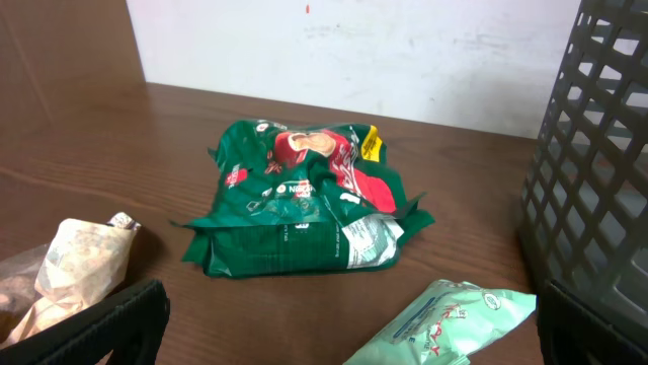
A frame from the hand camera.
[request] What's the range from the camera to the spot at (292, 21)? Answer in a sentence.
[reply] I'd say 23 inches.
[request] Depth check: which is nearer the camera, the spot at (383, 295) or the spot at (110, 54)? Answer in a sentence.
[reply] The spot at (383, 295) is closer to the camera.
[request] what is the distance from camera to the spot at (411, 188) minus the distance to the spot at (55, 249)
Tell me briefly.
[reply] by 8 inches
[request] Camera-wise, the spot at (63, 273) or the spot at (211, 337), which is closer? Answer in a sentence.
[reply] The spot at (63, 273) is nearer.
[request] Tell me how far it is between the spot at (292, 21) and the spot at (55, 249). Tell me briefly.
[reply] Roughly 20 inches.
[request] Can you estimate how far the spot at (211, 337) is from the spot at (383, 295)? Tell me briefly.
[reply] Estimated: 6 inches.
